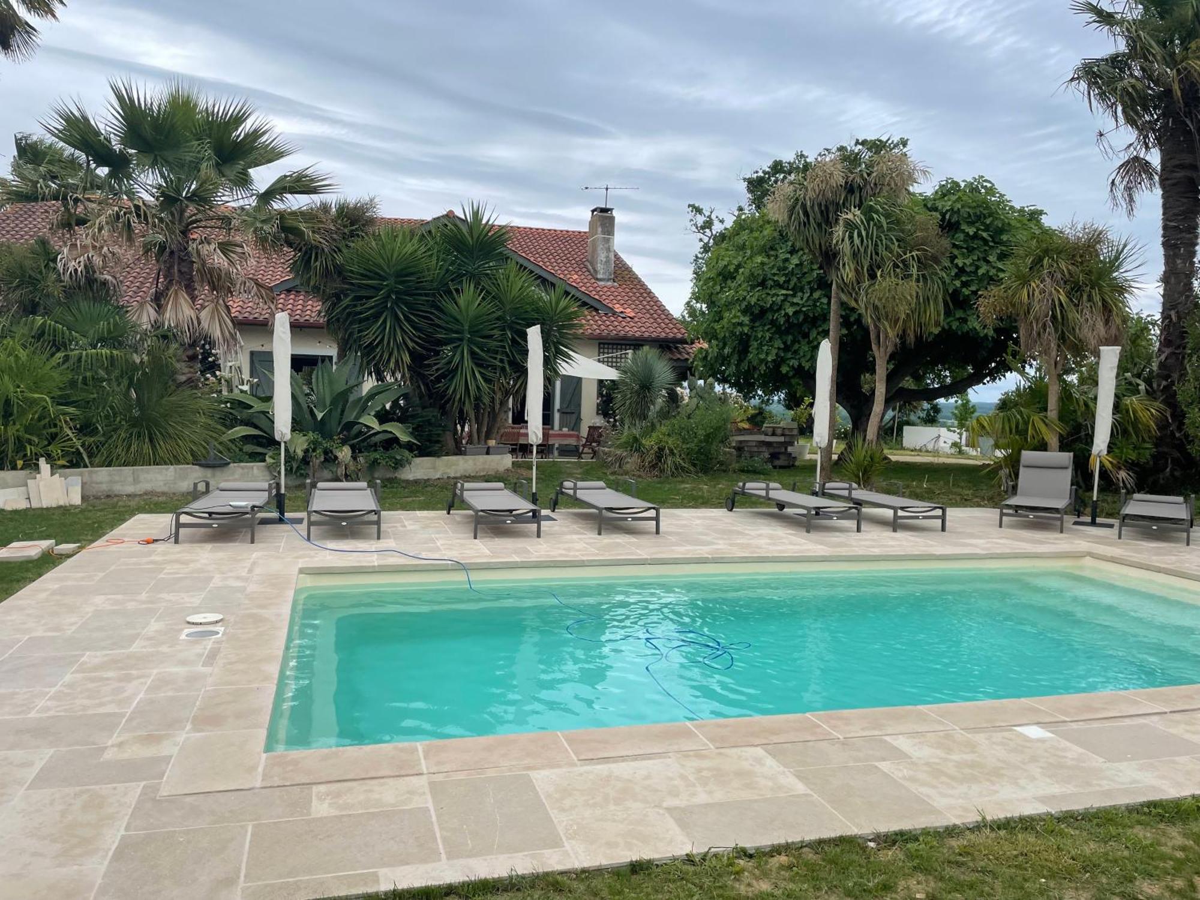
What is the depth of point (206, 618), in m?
6.145
